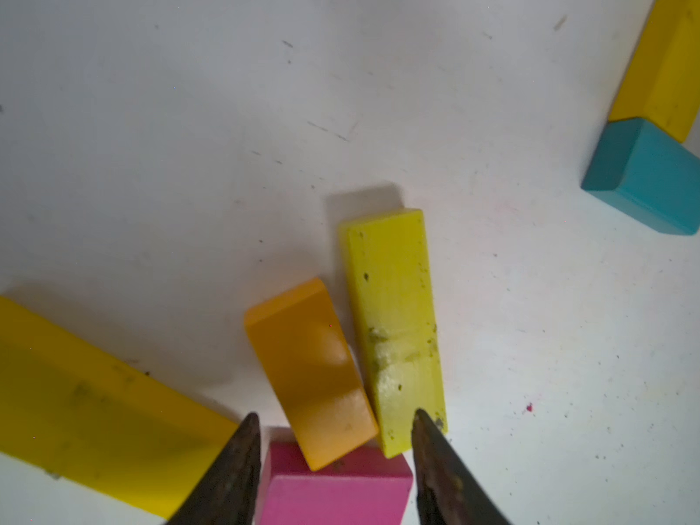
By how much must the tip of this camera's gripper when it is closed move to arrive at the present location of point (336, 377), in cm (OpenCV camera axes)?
(0.0, -1.0, 1.1)

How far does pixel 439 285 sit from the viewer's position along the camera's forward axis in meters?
0.126

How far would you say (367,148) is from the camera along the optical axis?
106mm

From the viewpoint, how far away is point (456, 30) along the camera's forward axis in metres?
0.108

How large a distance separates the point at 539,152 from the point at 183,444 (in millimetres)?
170

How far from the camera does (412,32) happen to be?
103 mm

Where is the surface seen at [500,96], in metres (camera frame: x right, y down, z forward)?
(0.058, -0.061, 0.117)

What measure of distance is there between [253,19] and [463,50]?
0.075m

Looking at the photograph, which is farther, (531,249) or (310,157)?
(531,249)

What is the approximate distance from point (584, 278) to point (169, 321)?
18.2 cm

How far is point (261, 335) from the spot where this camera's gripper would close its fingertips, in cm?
3.6

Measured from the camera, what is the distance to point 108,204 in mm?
86

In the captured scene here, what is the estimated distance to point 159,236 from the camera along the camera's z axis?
92 mm

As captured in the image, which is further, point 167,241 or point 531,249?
point 531,249

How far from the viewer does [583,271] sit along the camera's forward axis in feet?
0.481

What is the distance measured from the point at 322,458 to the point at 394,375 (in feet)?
0.131

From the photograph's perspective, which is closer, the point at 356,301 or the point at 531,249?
the point at 356,301

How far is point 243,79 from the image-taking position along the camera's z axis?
0.090 metres

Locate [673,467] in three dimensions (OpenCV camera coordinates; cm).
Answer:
(21.0, 12.5, 20.6)

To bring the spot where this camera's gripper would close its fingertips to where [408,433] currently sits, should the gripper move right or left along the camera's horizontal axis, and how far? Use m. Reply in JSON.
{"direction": "right", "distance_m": 0.029}

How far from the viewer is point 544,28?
11.8 cm

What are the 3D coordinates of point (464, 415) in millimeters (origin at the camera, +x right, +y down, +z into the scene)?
(54, 68, 144)

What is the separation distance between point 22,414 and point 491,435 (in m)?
0.184

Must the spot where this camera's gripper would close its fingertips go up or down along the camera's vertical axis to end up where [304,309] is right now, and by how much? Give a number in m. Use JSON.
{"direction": "up", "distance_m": 0.034}
